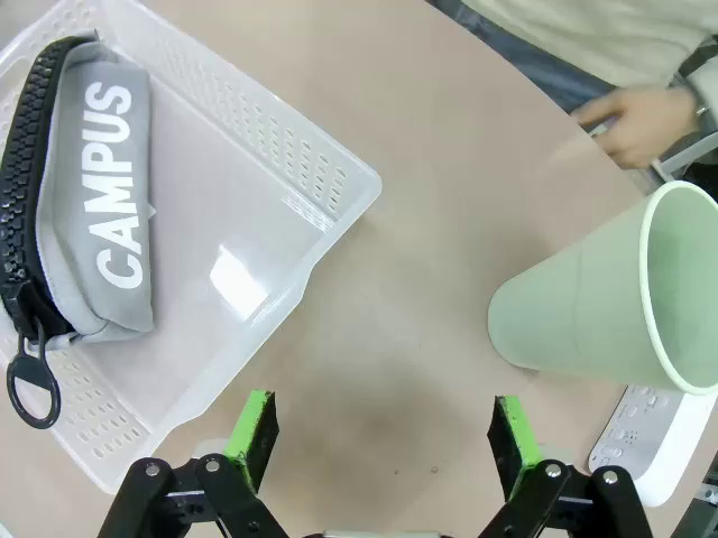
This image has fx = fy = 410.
The spot at <429, 311> vs the spot at <283, 16>: is the first one farther from the camera? (Y/N)
Answer:
N.
Measured from the camera, is the spot at <570, 181> farther than the pouch at <107, 191>? (Y/N)
Answer:
Y.
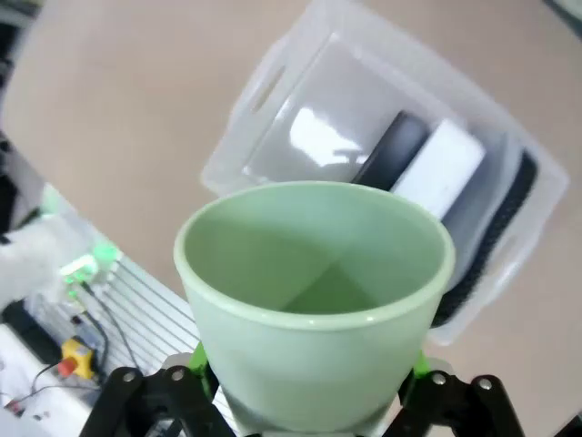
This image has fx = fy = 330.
The cup at <314, 301> vs the basket at <274, 86>: is the first one farther from the camera? (Y/N)
Answer:
N.
Measured from the camera, is the spot at <188, 62> farther than the spot at <294, 244>? (Y/N)
Answer:
Y.
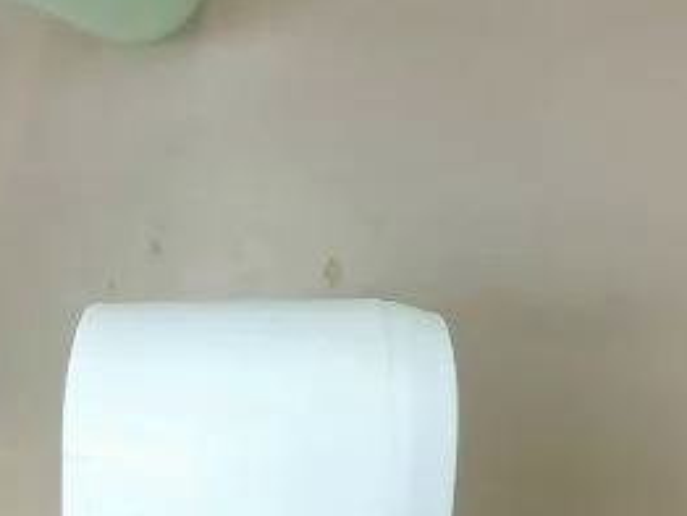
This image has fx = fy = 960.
The spot at <326, 22> vs the spot at <352, 368>: is the first one farther from the camera? (Y/N)
Answer:
Y.
